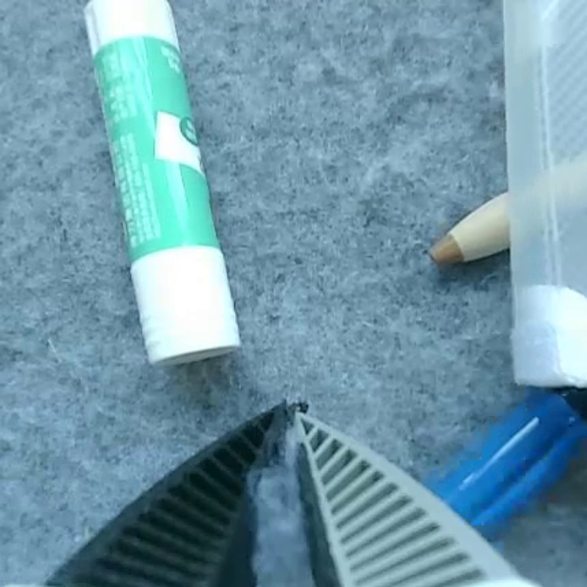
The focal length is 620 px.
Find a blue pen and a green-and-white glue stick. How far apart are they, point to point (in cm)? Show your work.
Blue pen: at (513, 460), depth ≈ 12.4 cm
Green-and-white glue stick: at (164, 178), depth ≈ 13.0 cm
Offset in the image plane ≈ 9.2 cm
Depth offset = 13.0 − 12.4 = 0.6 cm
Straight-line distance = √(offset in the image plane² + depth offset²) = √(9.2² + 0.6²) = 9.2 cm
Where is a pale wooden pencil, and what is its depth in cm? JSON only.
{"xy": [471, 236], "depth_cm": 13.0}
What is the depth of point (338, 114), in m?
0.143
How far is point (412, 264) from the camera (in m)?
0.138
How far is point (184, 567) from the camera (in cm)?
8.9
